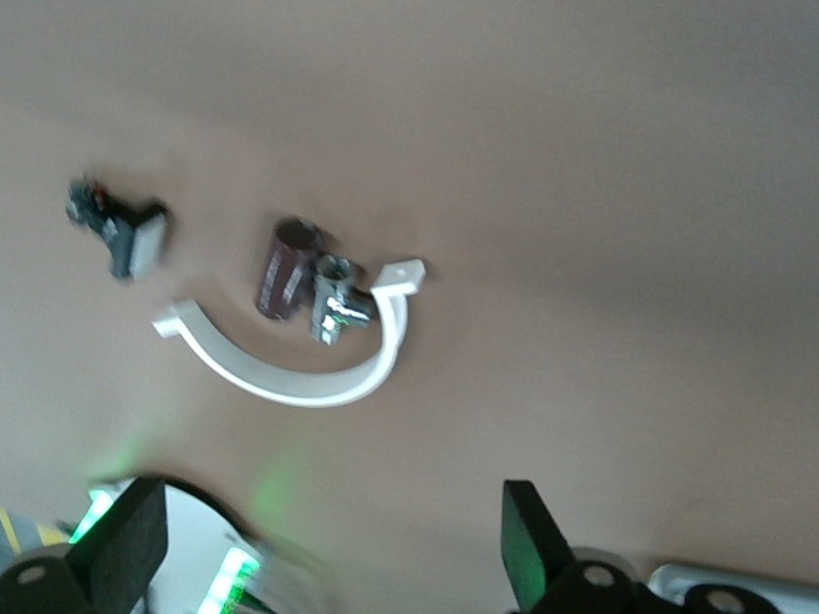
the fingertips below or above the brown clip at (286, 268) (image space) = Below
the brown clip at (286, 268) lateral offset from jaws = Left 3.8 cm
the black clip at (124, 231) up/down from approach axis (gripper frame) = Up 8.4 cm
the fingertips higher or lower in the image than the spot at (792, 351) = Lower
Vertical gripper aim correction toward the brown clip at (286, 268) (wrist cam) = Up
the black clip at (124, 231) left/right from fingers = Left 13.7 cm
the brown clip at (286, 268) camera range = 33.1 cm
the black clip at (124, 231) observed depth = 34.0 cm
